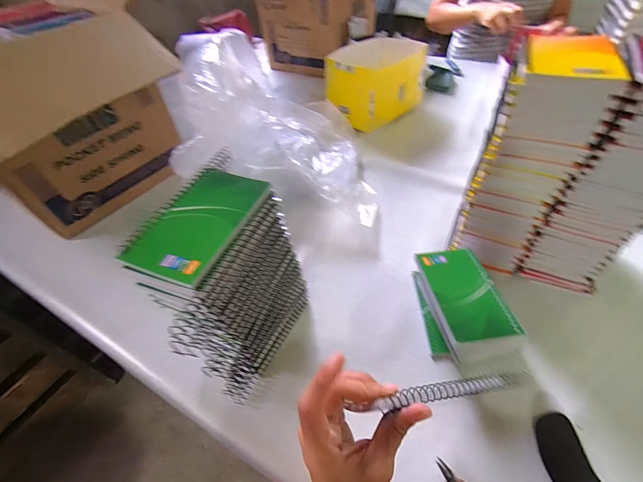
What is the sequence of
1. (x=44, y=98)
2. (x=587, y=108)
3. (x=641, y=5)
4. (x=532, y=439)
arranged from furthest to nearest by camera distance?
(x=44, y=98) → (x=641, y=5) → (x=532, y=439) → (x=587, y=108)

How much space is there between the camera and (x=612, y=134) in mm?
297

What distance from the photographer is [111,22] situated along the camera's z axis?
0.634 meters

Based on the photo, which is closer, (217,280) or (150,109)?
(217,280)

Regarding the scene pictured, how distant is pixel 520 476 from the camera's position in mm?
305

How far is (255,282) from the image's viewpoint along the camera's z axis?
1.025ft

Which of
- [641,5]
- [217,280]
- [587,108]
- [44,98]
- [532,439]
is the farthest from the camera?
[44,98]

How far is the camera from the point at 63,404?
3.419ft

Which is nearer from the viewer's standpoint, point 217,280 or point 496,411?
point 217,280

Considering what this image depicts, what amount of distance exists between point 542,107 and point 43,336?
1.601 m

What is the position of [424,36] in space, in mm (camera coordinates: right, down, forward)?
(690, -1373, 2038)

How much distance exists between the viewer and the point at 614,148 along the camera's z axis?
30.3cm

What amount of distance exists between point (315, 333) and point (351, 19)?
3.059 feet

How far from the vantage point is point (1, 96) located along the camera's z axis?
1.465 ft

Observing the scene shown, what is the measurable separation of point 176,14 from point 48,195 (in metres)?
1.136

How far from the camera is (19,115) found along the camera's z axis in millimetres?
482

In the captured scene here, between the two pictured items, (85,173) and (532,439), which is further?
(85,173)

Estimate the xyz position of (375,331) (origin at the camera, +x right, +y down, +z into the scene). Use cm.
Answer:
(7.5, 12.4, 41.8)

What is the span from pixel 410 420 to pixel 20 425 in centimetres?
135.9

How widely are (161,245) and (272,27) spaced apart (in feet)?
3.239

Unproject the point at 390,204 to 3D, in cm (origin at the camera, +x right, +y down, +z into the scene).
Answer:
(13.2, -6.9, 57.5)

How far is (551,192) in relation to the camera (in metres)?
0.352

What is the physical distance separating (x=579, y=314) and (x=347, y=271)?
33.3cm
